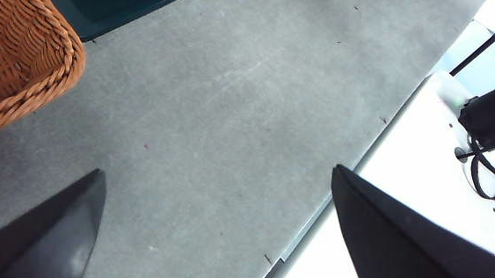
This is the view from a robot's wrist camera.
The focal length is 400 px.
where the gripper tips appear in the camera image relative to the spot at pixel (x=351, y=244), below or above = above
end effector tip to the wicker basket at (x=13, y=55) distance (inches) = 11
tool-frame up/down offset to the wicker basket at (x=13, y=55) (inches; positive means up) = -1
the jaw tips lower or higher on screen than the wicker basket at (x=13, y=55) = lower
